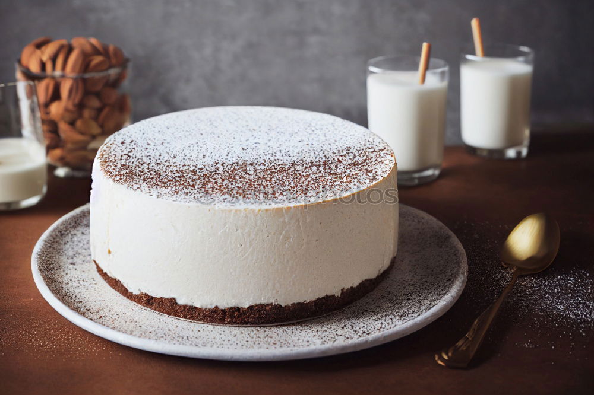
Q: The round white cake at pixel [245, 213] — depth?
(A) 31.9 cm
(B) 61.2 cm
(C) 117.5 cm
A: B
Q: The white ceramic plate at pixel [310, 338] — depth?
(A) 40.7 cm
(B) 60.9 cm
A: B
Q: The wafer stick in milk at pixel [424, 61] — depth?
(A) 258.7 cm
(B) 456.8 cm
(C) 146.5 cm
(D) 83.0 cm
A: D
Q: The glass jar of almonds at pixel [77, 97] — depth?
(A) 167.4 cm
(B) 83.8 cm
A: B
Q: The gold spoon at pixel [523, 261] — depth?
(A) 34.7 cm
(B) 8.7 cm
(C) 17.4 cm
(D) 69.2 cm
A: D
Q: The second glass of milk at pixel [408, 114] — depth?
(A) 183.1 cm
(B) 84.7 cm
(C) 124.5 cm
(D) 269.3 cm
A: B
